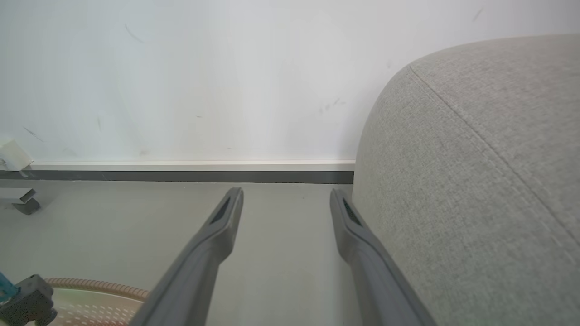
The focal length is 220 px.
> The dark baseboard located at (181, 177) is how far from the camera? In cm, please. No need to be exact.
Roughly 62cm
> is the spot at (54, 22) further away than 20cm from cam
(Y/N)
Y
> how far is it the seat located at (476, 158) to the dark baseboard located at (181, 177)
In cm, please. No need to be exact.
Roughly 65cm
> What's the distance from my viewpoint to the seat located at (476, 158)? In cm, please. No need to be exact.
Roughly 12cm
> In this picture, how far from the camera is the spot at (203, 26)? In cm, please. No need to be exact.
Roughly 37cm
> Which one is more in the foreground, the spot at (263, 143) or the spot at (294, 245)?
The spot at (294, 245)
